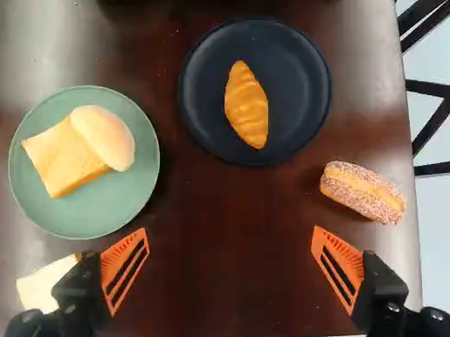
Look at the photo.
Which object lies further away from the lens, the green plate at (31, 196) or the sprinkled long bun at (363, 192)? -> The green plate.
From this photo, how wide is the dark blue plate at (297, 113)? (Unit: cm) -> 26.0cm.
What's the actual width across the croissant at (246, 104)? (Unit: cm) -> 6.9cm.
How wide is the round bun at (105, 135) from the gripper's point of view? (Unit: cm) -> 6.1cm.
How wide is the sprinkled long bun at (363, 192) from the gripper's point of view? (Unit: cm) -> 6.2cm.
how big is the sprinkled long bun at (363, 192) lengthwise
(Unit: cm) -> 12.9cm.
